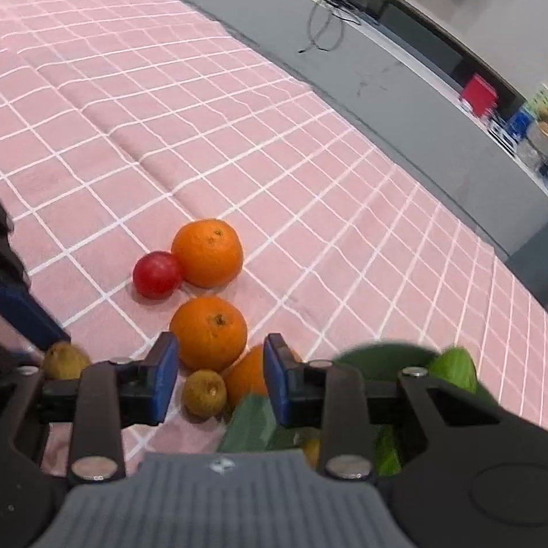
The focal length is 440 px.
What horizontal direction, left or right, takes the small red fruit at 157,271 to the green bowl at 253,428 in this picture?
right
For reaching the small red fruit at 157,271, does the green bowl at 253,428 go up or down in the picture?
up
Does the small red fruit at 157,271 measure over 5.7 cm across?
no
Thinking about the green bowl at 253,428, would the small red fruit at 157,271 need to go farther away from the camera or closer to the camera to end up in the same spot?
closer
